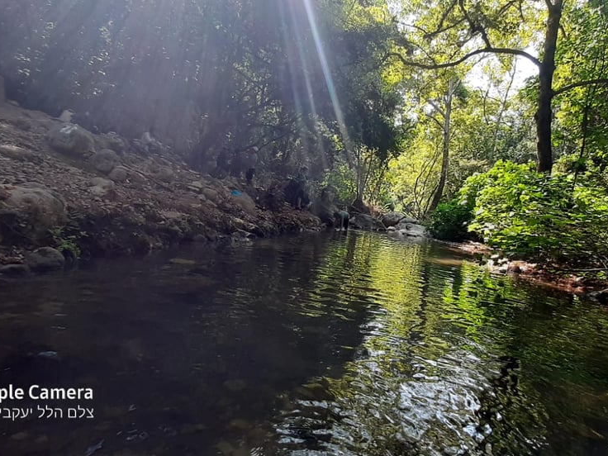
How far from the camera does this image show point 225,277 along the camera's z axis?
7.08m

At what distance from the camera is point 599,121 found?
11.6 metres

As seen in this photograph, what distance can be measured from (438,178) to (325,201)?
23144 mm

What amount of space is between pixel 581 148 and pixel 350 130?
362 inches

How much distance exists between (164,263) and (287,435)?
5820 mm

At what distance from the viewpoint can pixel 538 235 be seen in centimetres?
844

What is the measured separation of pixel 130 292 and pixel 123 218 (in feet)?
11.8

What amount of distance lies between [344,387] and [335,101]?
1432 cm

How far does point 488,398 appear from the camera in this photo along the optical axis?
3.11 metres

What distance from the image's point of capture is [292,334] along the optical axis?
14.4 feet

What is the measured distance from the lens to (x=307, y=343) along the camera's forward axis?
13.7 feet

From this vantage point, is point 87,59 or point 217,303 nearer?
point 217,303

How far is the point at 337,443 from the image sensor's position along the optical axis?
2469mm

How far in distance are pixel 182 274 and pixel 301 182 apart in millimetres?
17839

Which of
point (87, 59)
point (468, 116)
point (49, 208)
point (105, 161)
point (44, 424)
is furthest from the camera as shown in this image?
point (468, 116)

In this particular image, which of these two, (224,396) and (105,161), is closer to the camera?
(224,396)

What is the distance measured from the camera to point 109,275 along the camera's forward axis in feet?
21.0

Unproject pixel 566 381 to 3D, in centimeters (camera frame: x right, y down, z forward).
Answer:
(242, 141, 345)

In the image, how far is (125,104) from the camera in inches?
628

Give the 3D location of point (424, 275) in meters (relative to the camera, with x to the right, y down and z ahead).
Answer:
(2.88, 1.13, 9.33)

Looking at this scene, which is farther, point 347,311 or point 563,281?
point 563,281

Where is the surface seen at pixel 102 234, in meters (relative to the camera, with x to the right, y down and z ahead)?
(-3.64, 0.11, 8.00)

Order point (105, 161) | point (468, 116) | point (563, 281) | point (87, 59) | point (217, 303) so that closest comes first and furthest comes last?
point (217, 303)
point (563, 281)
point (105, 161)
point (87, 59)
point (468, 116)
